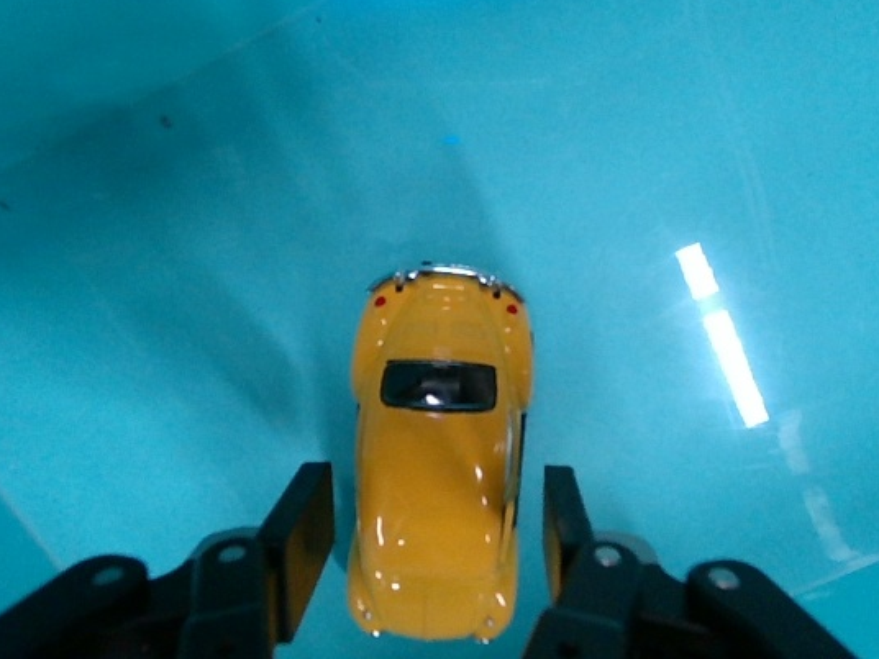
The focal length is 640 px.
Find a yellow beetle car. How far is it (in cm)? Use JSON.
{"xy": [443, 346], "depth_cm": 14.5}
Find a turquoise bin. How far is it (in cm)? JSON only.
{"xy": [246, 94], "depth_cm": 15.9}
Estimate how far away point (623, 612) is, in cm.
9.8
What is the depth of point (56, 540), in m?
0.188
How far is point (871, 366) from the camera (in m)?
0.181
